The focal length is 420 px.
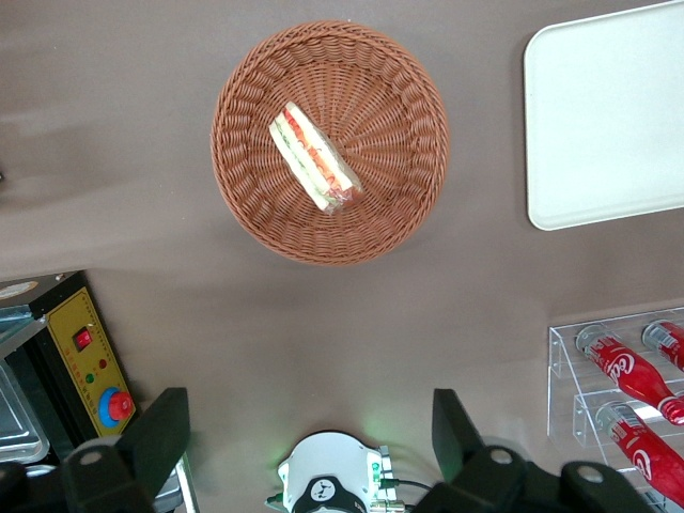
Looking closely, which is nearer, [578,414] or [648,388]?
[648,388]

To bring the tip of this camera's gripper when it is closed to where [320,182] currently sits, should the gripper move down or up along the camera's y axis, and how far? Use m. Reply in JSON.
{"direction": "up", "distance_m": 0.142}

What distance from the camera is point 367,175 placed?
1.861ft

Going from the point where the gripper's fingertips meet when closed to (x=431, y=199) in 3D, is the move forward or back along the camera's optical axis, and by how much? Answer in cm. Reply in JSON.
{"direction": "forward", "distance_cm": 37.2}

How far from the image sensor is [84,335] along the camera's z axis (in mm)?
602

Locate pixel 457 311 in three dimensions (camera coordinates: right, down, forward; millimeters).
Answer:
(179, 78, 656)

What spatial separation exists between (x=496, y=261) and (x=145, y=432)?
586 millimetres

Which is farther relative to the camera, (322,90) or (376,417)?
(376,417)

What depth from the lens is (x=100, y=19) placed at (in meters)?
0.505

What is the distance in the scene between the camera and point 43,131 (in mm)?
551

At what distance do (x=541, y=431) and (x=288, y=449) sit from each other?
46.1 centimetres

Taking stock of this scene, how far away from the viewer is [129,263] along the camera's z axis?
0.620 m

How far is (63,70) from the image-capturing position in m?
0.524

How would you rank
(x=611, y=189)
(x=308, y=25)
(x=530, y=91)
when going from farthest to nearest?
(x=611, y=189)
(x=530, y=91)
(x=308, y=25)

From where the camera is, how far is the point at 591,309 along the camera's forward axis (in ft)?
2.160

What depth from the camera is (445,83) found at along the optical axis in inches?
21.11

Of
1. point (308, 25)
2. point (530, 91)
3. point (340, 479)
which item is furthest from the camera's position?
point (340, 479)

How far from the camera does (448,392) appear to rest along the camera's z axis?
0.139 meters

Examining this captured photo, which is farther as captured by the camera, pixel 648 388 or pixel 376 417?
pixel 376 417

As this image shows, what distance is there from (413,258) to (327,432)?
0.343 m

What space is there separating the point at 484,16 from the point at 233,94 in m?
0.323

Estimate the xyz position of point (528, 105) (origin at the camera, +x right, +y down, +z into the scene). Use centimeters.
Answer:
(24.2, -20.7, 54.4)

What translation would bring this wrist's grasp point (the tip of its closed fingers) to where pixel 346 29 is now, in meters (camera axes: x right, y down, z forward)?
(0.014, -0.313, 0.298)

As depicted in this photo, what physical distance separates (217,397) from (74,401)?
8.40 inches

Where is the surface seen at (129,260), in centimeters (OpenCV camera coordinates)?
(-32.2, -0.3, 61.8)

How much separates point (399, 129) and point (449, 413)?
1.559 feet

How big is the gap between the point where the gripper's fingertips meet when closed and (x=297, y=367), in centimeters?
54.3
